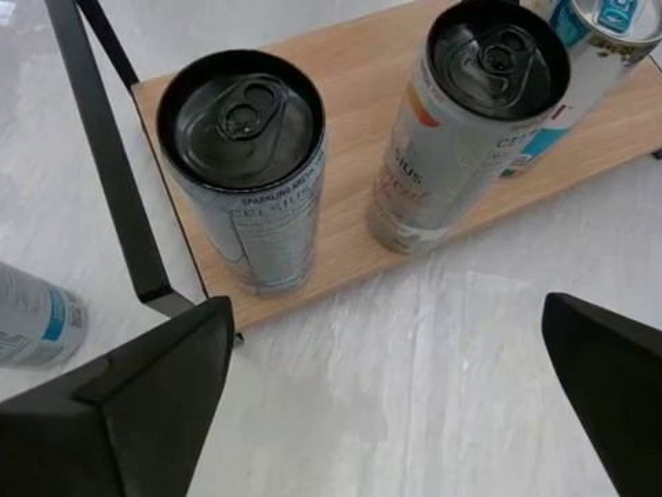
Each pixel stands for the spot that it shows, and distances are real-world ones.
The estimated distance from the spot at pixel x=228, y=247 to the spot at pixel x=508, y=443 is 24.0 cm.
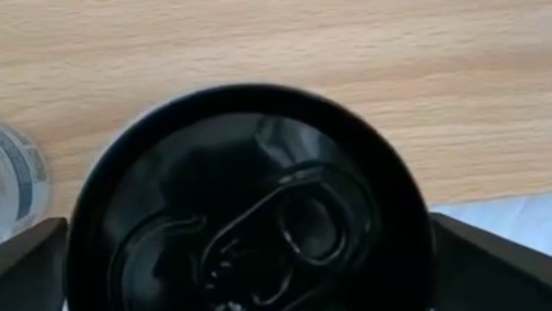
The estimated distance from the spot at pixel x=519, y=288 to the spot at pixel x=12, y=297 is 8.1 cm.
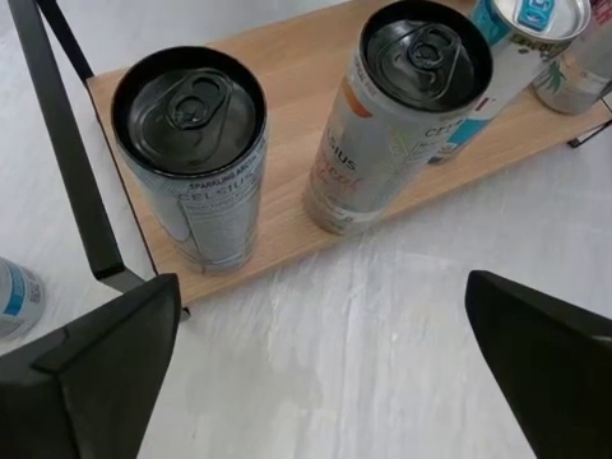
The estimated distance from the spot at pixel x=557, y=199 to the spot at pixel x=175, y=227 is 35.8 cm.
